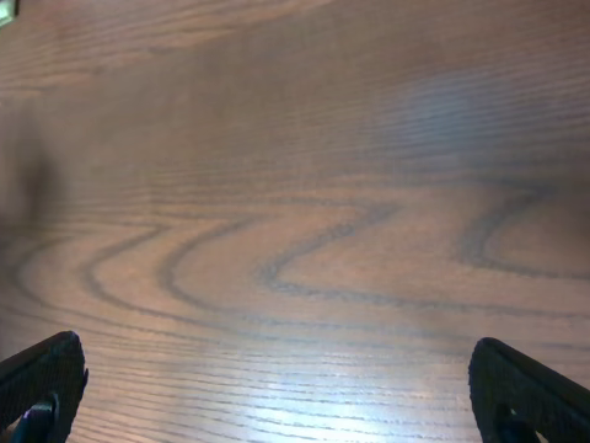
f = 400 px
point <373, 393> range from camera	26 centimeters.
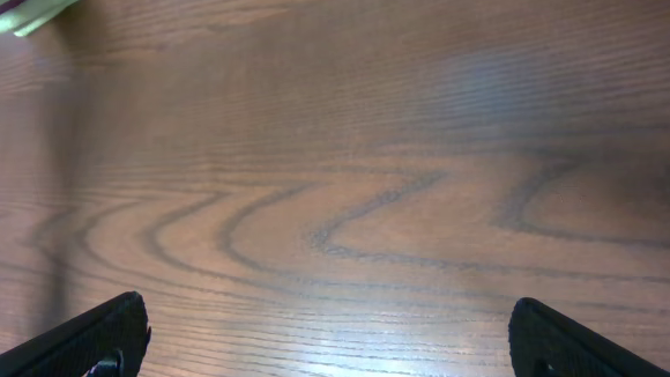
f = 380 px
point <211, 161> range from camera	36 centimeters.
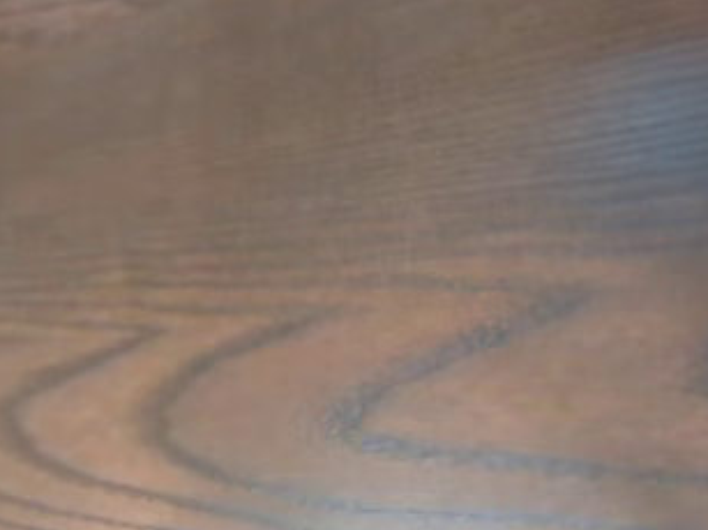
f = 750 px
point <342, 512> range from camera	29 centimeters.
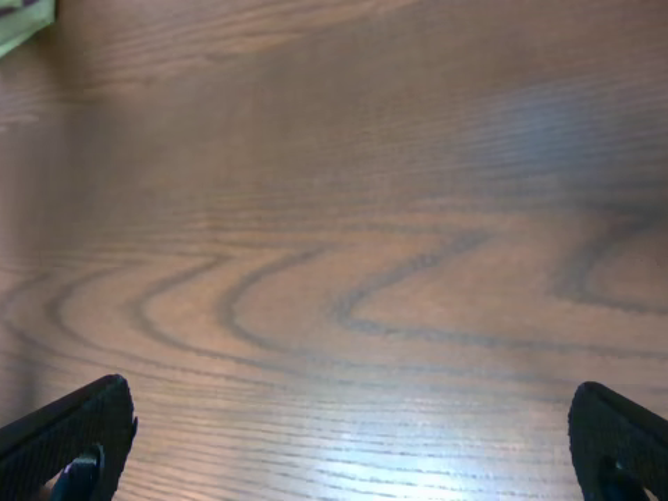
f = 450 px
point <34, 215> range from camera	48 centimeters.
